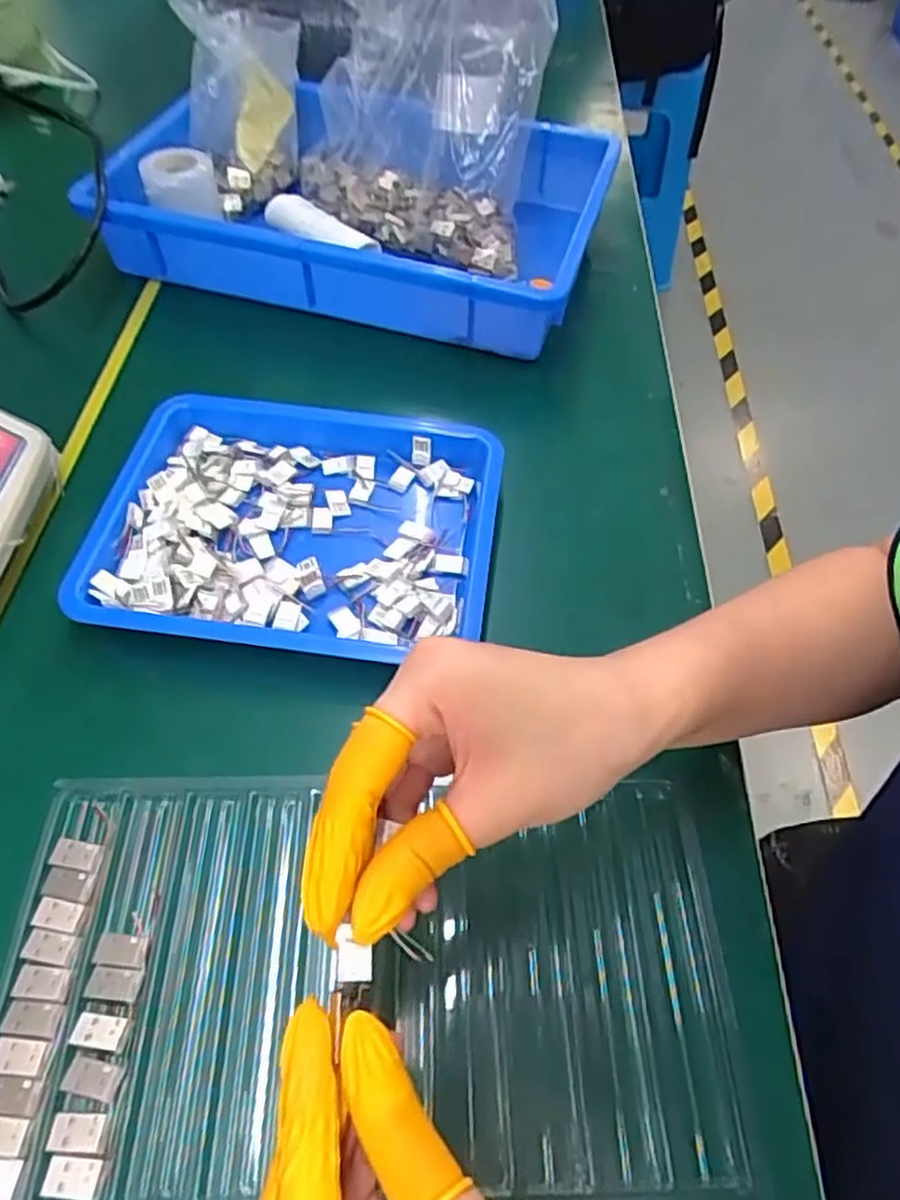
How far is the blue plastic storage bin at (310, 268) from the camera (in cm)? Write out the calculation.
Edges: (107, 162), (582, 265)
Actual span ≈ 38.5 cm
Span in pixels = sqrt((582 - 107)^2 + (265 - 162)^2) = 486 px
Focal length ≈ 740 px
Distance from the camera = focal length * actual span / span in pixels = 740 * 38.5 / 486 = 58.6 cm
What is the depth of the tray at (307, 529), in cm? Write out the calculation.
Edges: (97, 512), (492, 560)
Actual span ≈ 22.6 cm
Span in pixels = sqrt((492 - 97)^2 + (560 - 512)^2) = 398 px
Distance from the camera = focal length * actual span / span in pixels = 740 * 22.6 / 398 = 42.0 cm
